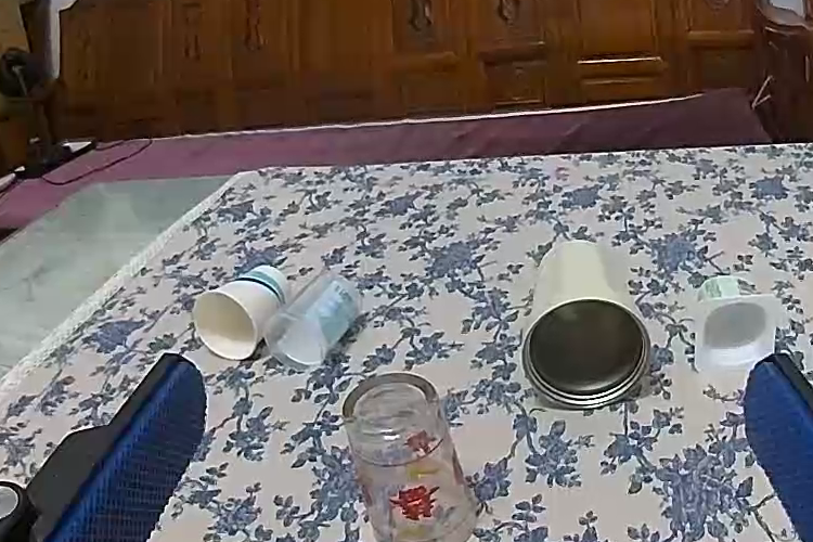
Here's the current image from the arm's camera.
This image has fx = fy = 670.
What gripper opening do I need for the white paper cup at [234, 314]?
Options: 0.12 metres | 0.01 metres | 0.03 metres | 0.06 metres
0.06 metres
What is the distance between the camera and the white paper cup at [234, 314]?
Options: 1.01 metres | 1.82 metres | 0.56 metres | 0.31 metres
0.56 metres
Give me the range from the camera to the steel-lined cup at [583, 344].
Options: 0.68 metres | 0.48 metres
0.48 metres
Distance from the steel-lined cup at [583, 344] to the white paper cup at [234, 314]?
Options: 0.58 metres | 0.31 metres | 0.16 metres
0.31 metres
